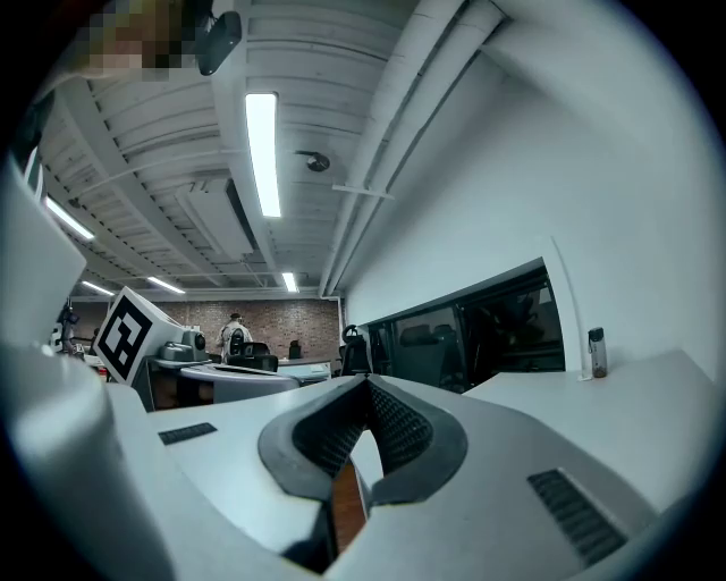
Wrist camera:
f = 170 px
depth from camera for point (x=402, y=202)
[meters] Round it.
That's 2.0 m.
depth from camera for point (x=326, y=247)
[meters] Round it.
That's 3.3 m.
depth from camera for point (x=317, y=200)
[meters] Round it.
That's 2.1 m.
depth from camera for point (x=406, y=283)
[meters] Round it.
That's 1.9 m.
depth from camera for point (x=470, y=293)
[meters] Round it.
That's 1.4 m.
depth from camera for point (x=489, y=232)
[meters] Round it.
That's 1.0 m.
